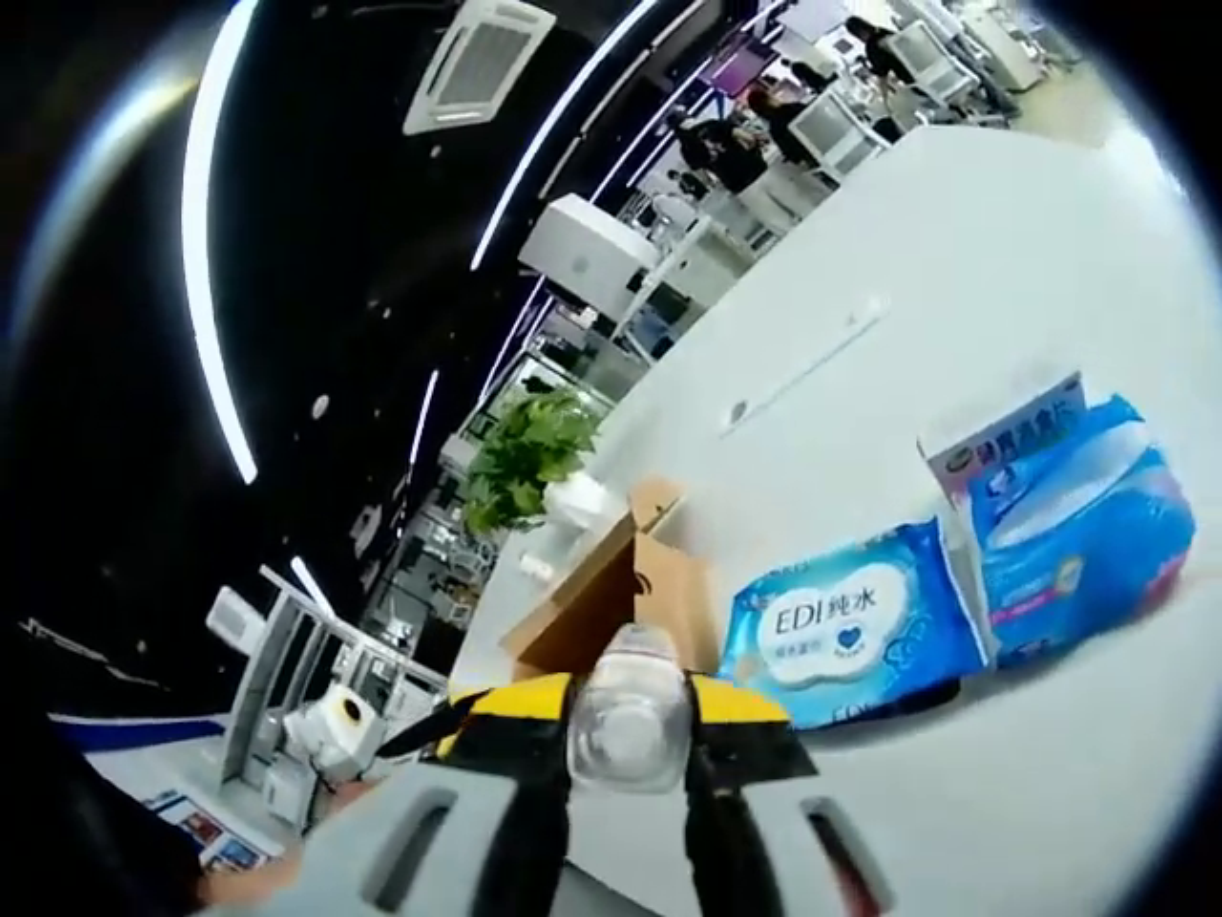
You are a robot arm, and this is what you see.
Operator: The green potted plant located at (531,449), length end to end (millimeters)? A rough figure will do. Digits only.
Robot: 370
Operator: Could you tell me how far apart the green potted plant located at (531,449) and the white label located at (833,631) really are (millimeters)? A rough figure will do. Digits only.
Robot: 686
